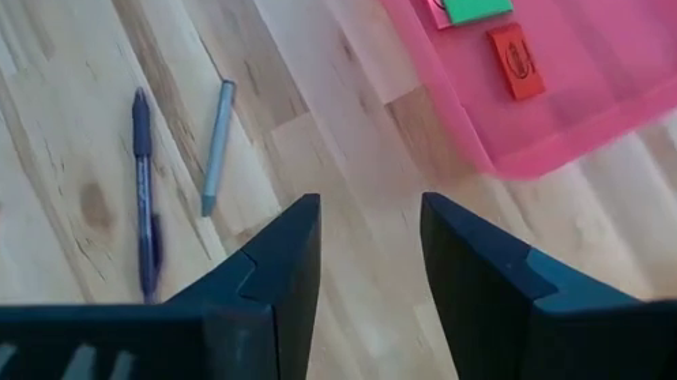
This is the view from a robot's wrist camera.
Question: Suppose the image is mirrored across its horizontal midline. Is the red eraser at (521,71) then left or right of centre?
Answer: right

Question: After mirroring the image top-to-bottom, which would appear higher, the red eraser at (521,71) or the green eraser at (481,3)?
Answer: the red eraser

